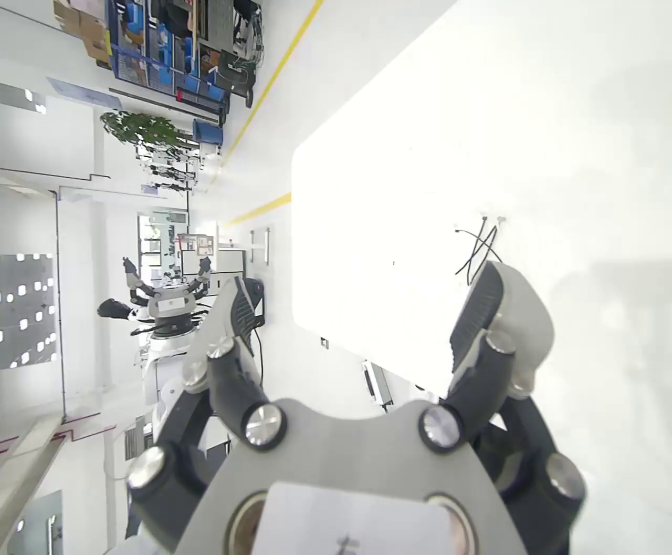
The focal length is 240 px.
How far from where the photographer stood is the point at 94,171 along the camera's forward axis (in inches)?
204.12

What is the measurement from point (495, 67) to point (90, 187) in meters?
7.937

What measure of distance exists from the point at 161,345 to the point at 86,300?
744.7 cm

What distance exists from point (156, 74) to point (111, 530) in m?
8.556

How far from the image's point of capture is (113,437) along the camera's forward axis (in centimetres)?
507.9

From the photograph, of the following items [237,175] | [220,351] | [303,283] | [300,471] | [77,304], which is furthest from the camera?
[77,304]

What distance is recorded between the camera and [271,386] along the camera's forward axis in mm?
2976

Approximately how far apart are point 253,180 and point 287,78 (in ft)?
4.785

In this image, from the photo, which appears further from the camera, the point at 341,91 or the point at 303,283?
the point at 341,91

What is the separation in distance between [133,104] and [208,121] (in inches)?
44.12

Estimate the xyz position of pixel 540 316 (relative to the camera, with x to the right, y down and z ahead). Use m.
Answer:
(0.064, 0.020, 0.082)

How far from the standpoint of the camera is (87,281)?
17.290 ft

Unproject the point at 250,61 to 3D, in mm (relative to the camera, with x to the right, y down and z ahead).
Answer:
(-1467, -2749, 3248)

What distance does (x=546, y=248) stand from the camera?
0.873 ft

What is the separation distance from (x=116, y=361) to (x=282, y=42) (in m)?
7.235

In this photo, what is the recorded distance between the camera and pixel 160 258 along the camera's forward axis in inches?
234.55

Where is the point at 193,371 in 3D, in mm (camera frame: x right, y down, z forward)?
(-55, 38, 80)

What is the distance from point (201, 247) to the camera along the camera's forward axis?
8.807ft

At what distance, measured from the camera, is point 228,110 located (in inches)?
176.13

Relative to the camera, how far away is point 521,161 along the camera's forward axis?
28.3cm

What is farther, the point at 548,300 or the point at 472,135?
the point at 472,135

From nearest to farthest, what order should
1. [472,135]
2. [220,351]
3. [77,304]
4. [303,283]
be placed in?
[220,351] → [472,135] → [303,283] → [77,304]
